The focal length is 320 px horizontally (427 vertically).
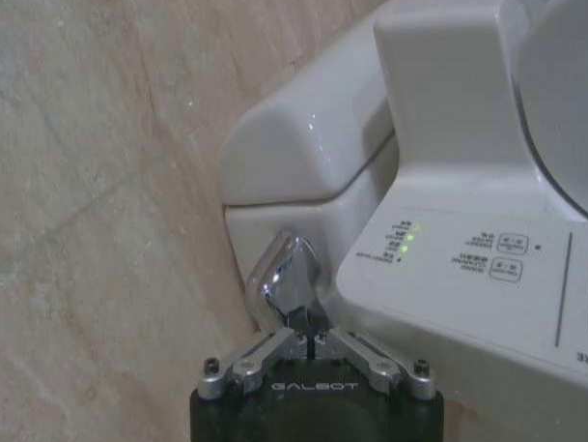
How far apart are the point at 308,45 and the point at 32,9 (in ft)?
0.973

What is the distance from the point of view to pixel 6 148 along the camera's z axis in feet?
0.679

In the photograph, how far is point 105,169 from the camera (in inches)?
9.65

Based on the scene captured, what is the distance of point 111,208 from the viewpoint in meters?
0.245

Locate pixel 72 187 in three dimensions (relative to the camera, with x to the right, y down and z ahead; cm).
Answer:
(-16.4, -1.9, 22.9)

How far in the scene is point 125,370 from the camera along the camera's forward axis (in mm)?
238

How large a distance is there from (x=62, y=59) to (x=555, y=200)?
1.177 feet

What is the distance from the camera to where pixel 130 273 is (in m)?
0.249

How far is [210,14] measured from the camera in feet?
1.077

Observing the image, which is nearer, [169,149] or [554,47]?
[554,47]

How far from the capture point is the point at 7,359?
0.196 meters

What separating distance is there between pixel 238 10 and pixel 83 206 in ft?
0.748

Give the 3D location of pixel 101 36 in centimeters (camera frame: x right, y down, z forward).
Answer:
(-15.7, -11.3, 25.4)

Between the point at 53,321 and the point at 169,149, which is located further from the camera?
the point at 169,149

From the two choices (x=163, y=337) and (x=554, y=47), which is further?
(x=163, y=337)

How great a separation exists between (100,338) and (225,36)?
24.9cm

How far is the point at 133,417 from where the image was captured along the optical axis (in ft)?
0.781
